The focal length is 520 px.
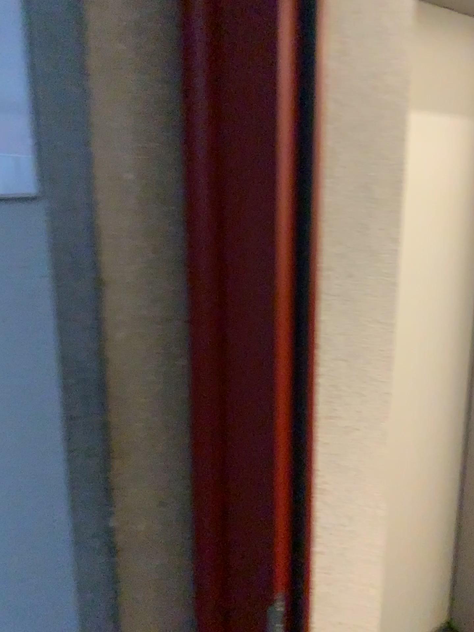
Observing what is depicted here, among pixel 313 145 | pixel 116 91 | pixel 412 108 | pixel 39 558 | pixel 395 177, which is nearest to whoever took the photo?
pixel 116 91

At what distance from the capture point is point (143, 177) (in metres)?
0.44

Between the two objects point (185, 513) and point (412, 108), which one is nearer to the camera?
point (185, 513)

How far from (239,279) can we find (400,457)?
126 cm

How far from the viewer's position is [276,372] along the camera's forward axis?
1.70 ft

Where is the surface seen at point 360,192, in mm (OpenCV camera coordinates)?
(158, -148, 666)

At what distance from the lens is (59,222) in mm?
460

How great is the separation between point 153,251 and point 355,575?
60 centimetres

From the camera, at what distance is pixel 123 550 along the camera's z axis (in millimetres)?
522

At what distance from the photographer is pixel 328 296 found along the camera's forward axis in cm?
61

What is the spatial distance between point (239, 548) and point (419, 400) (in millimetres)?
1219

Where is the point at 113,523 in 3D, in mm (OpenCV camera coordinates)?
(-122, 213, 520)

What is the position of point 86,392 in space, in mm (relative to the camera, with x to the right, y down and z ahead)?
(-138, 77, 485)

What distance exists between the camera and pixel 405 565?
5.41ft

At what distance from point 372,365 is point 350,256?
0.17m

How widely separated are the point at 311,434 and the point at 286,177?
0.83ft

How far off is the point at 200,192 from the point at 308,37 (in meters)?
0.17

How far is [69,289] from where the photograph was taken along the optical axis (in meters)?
0.48

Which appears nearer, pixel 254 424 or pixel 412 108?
pixel 254 424

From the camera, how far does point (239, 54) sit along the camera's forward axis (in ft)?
1.52

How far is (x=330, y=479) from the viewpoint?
0.71 meters

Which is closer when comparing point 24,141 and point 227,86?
point 227,86

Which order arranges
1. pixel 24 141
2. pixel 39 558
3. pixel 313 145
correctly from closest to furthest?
pixel 313 145 < pixel 24 141 < pixel 39 558
